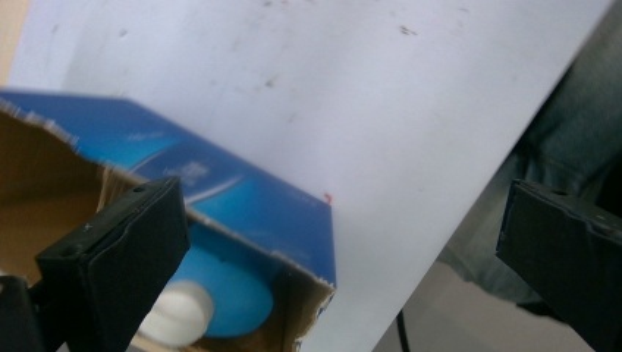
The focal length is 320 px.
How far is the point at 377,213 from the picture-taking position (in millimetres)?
355

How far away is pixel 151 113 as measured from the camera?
0.327m

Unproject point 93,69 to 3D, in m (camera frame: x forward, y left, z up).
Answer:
(0.328, 0.227, 0.111)

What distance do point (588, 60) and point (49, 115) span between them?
0.575 m

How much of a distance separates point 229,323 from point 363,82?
249mm

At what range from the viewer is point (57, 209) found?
27.4 centimetres

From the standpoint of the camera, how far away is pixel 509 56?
316mm

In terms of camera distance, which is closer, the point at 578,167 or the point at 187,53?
the point at 187,53

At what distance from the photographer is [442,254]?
1.606 feet

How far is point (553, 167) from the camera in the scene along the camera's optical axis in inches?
18.02

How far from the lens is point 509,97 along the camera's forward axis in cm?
32.5

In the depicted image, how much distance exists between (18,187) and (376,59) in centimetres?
34.0

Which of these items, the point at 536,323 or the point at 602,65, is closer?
the point at 602,65

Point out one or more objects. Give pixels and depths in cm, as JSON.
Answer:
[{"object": "bottle", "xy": [220, 292], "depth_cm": 19.9}, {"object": "box", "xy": [242, 198], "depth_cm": 24.0}]

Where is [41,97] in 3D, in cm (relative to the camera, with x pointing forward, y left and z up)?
(22.0, 18.8, 5.5)

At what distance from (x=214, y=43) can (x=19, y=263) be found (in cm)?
24.1

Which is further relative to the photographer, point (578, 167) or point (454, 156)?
point (578, 167)

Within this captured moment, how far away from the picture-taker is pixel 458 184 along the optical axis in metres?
0.346
